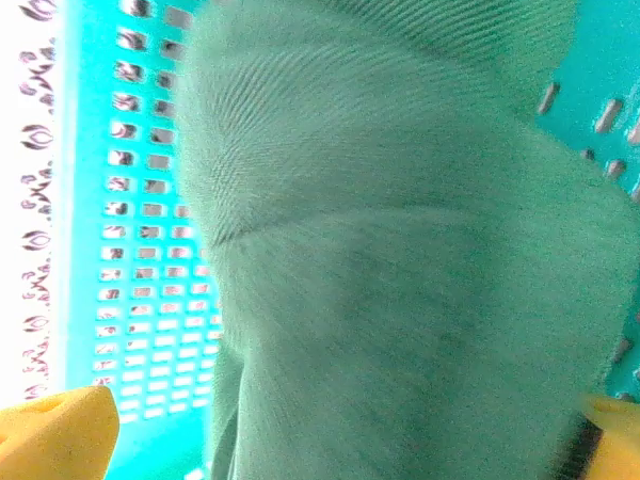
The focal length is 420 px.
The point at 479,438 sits 7.3 cm from the camera.
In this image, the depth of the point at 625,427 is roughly 6.9 cm.
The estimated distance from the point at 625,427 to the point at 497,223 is 4.0 cm.
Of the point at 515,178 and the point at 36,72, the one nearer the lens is the point at 515,178.
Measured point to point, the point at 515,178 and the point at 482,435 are 4.8 cm apart.
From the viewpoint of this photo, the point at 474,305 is 7.6 cm away.
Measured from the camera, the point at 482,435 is 7.3 cm away.
